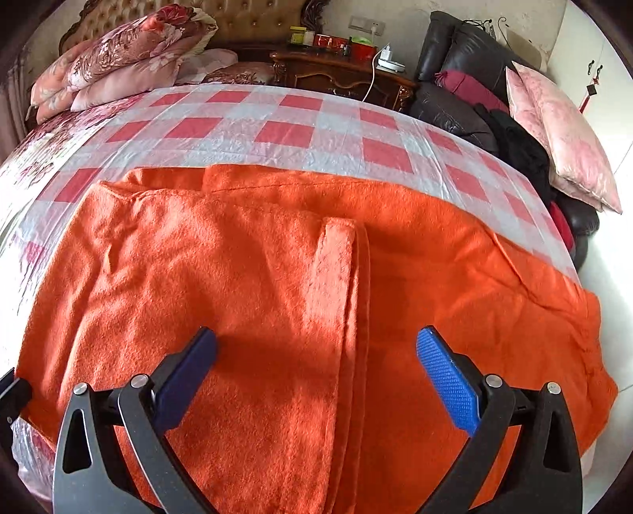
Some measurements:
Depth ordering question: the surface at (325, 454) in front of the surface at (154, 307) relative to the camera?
Yes.
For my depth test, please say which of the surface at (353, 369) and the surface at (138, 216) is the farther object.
The surface at (138, 216).
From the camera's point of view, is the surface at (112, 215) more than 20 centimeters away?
No.
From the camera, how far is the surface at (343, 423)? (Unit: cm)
Approx. 9.3 centimeters.
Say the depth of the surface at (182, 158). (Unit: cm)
Approx. 19.7 centimeters.
